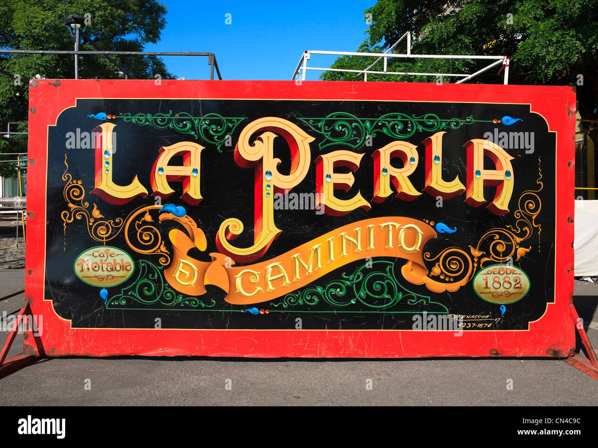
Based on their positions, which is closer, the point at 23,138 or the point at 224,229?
the point at 224,229

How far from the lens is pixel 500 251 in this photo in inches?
195

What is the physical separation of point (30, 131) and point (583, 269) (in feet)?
35.8

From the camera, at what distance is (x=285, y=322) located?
4.87m

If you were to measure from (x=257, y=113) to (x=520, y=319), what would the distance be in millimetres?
3663

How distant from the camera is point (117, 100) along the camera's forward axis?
4.91 meters

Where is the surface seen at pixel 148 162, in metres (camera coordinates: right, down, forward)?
(-1.64, -0.67, 4.90)

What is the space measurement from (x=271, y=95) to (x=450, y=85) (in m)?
2.00

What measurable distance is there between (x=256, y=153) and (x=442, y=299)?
2586 mm

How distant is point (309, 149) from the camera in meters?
4.89

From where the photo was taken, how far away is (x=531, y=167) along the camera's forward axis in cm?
498

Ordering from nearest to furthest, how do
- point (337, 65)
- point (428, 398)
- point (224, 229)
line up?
point (428, 398) → point (224, 229) → point (337, 65)

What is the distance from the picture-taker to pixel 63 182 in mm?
4896

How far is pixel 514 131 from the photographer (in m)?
4.96

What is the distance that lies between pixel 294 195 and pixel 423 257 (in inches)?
61.7

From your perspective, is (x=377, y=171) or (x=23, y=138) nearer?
(x=377, y=171)

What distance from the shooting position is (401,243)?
16.1ft

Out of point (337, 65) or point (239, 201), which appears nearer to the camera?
point (239, 201)

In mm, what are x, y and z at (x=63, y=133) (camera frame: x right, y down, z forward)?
(-2564, -983, 4896)

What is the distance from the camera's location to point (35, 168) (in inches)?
192

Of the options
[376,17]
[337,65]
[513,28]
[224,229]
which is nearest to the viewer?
[224,229]

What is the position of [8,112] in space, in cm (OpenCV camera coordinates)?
(-1165, -448, 1801)

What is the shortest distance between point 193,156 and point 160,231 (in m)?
0.89
